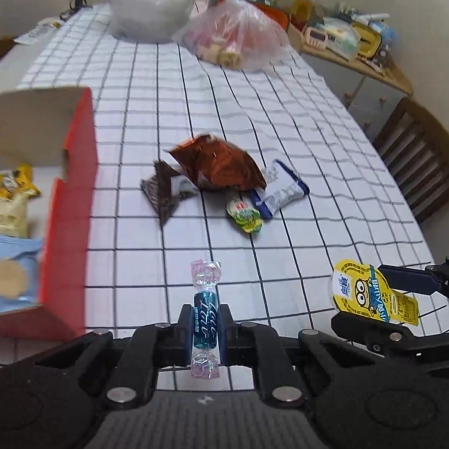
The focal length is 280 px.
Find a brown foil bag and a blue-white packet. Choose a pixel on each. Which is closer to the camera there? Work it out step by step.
Brown foil bag: at (212, 163), depth ≈ 27.5 cm
Blue-white packet: at (11, 262), depth ≈ 19.4 cm
Comparison: 19.4 < 27.5
Closer: blue-white packet
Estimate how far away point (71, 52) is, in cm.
45.3
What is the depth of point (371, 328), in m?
0.135
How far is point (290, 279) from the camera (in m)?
0.283
